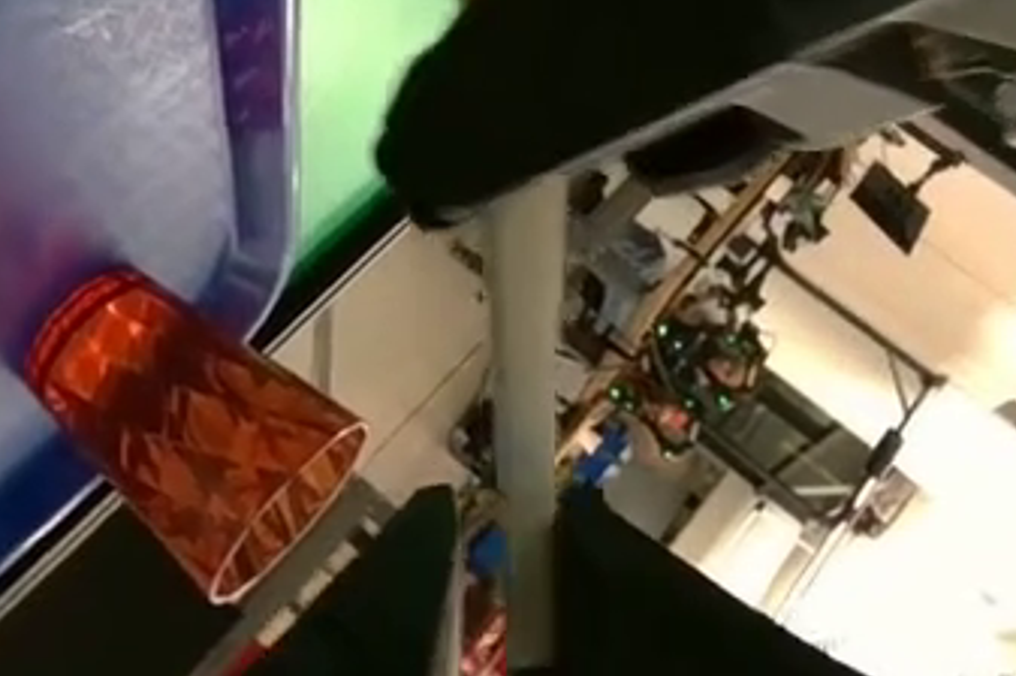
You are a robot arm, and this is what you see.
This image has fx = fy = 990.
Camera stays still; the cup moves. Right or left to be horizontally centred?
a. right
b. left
a.

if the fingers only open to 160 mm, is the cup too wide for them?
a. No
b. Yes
a.

